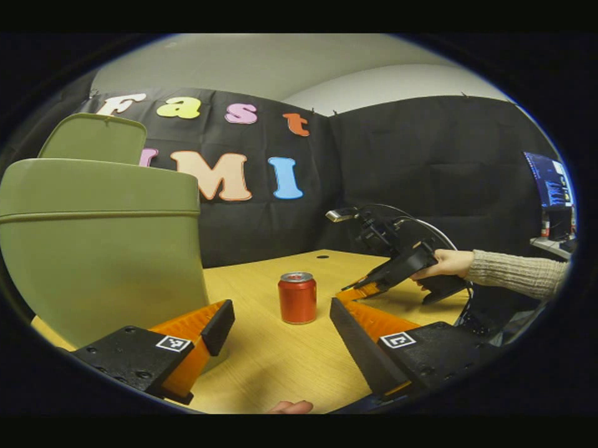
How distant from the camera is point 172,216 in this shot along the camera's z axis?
13.0cm

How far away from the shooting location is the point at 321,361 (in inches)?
7.31

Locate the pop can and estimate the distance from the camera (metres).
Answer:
(298, 297), 0.274 metres

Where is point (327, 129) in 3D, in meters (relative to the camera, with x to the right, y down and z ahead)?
(0.217, -0.745, 1.210)

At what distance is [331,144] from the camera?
1.22 meters

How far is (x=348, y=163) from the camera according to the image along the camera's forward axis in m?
1.18

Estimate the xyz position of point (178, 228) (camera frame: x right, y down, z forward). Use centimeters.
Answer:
(-9.7, 0.3, 13.6)

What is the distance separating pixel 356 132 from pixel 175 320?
136.3 cm

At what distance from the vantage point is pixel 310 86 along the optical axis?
1953 millimetres

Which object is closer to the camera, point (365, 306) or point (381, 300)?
point (365, 306)

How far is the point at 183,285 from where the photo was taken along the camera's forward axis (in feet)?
0.45

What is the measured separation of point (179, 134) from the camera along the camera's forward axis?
0.66 meters

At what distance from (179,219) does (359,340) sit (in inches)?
6.24

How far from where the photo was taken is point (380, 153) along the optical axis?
3.358 feet

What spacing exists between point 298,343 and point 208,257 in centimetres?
62.8

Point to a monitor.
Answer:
(553, 190)

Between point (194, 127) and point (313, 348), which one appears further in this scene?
point (194, 127)

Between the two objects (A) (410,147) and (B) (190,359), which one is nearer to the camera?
(B) (190,359)

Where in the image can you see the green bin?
(99, 249)

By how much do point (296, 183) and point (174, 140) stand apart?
65.7 cm
